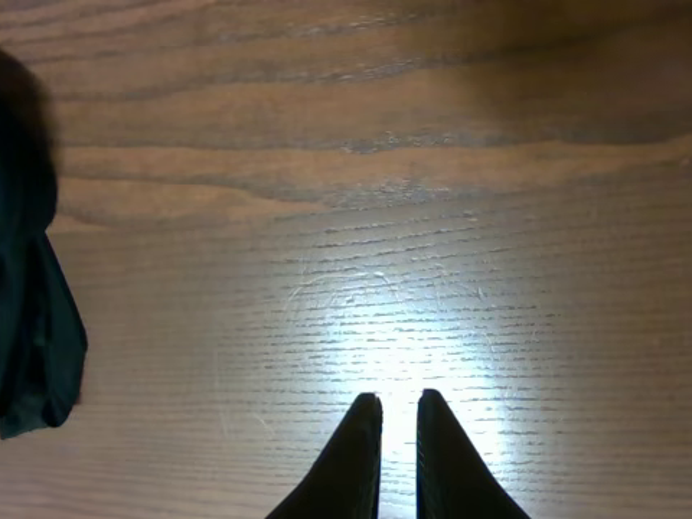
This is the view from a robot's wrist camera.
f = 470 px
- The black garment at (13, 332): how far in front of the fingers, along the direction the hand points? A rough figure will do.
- Roughly 11 centimetres
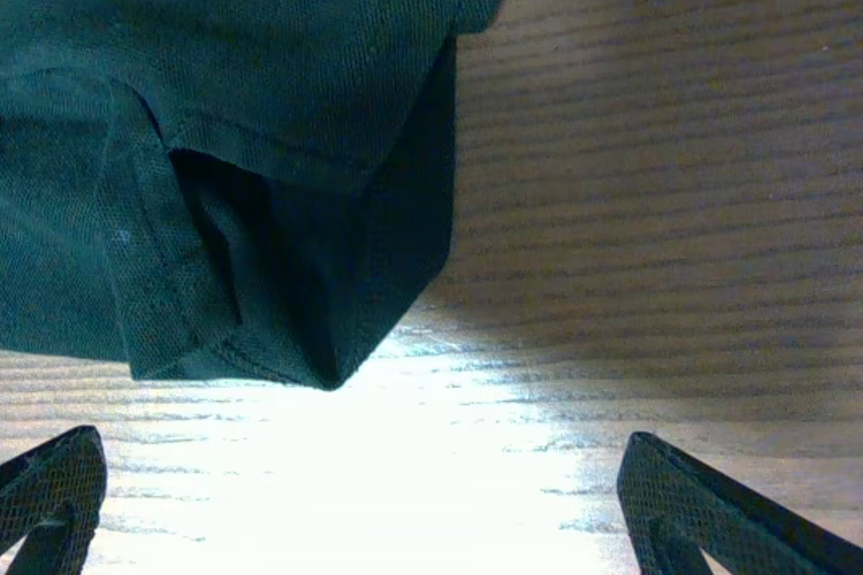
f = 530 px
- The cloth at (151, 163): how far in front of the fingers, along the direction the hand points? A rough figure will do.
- Roughly 5 centimetres
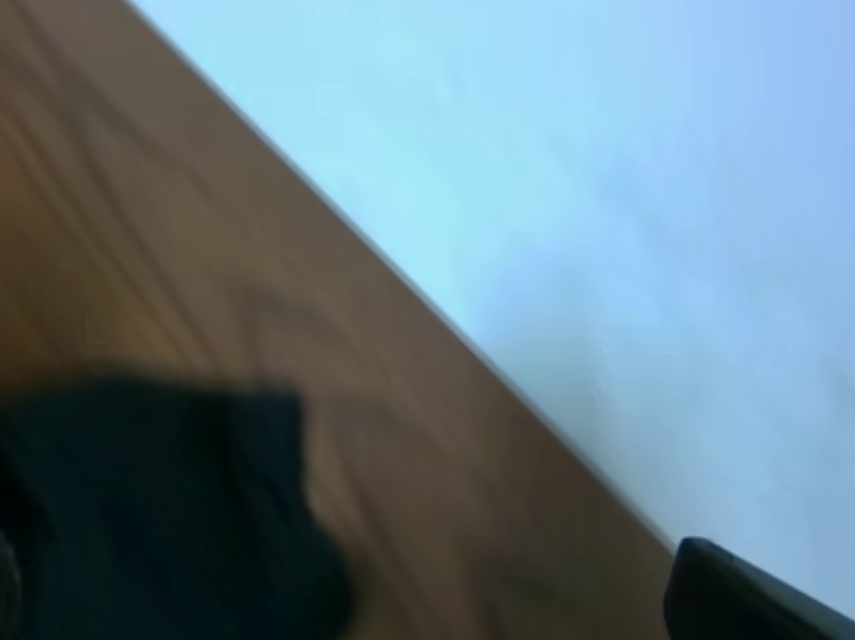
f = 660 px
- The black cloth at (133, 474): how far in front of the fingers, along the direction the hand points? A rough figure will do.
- Roughly 17 centimetres
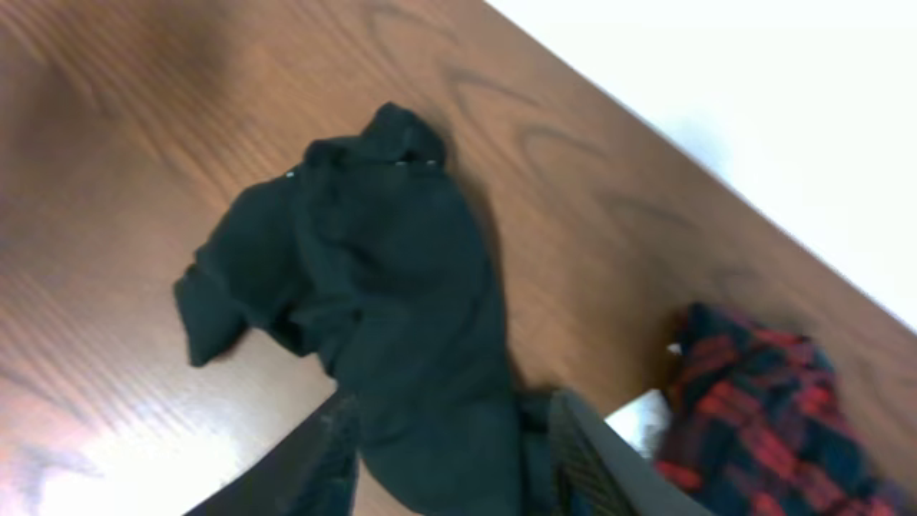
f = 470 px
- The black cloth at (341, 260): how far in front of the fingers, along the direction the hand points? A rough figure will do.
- Roughly 24 centimetres
